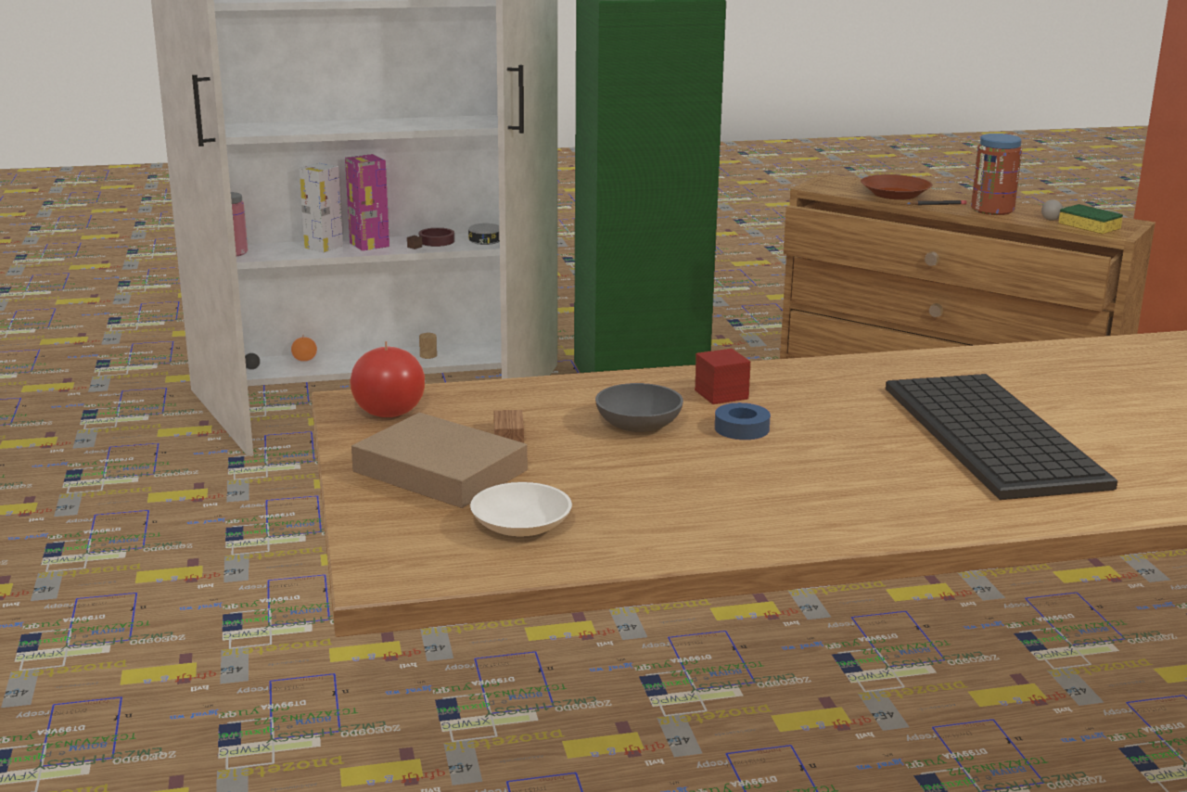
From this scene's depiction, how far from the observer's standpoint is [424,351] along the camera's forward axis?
3.731 m

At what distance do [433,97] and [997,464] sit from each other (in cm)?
238.6

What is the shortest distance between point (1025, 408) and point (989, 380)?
8.7 cm

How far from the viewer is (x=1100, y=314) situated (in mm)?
2706

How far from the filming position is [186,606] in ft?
8.557

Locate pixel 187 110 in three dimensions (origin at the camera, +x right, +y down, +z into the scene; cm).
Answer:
(-87.5, -61.5, 310.7)

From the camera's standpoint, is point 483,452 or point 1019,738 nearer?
point 483,452

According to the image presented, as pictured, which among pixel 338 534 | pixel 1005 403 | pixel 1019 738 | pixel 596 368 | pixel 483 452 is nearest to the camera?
pixel 338 534

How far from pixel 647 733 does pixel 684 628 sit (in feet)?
1.058

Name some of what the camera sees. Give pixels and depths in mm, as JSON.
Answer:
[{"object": "bowl", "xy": [639, 406], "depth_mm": 1651}, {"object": "keyboard", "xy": [1000, 438], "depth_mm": 1557}]

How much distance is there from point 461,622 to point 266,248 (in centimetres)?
248.0

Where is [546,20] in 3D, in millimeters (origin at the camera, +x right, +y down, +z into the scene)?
(-108, -864, 3318)

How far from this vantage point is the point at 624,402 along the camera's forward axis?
1.651 metres

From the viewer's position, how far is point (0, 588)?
2662 millimetres

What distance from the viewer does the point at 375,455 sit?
1473 mm

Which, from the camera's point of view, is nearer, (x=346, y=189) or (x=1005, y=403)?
(x=1005, y=403)

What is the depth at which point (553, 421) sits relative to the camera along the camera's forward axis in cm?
162.9

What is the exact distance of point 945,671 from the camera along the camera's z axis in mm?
2438
